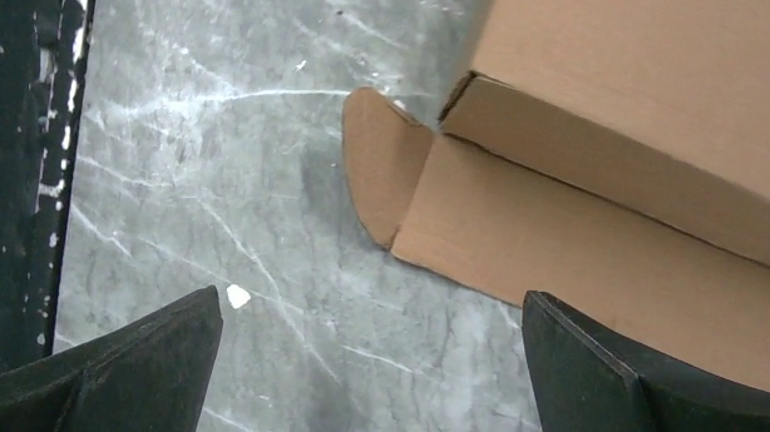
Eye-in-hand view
Query: The distance from the gripper fingertips to the box at (661,177) is what? Report lengths in centimetres. Leave out the unit.
Result: 12.5
